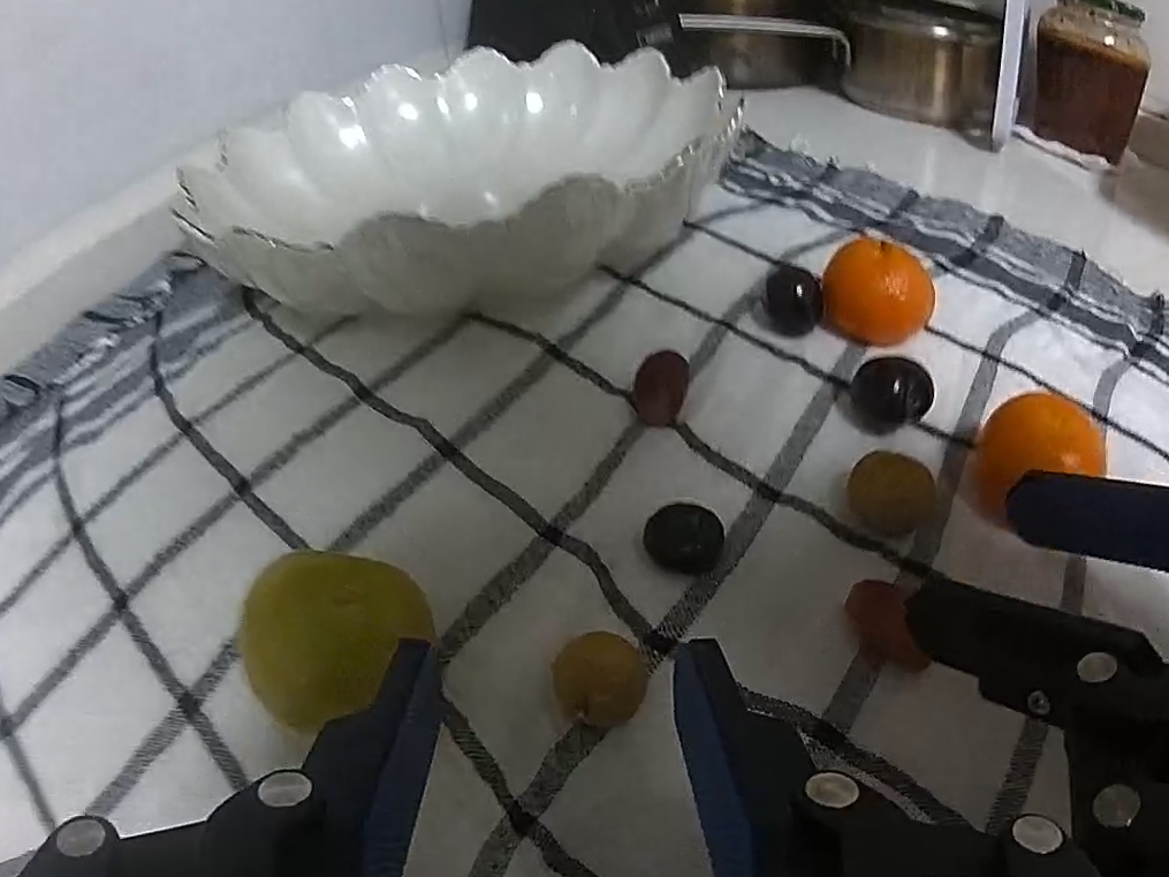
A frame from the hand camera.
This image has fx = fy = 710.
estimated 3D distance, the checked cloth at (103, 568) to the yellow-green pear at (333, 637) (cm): 13.8
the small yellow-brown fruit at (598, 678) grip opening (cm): 2.3
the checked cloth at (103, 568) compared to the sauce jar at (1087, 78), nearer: checked cloth
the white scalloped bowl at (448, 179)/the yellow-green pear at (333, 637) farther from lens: white scalloped bowl
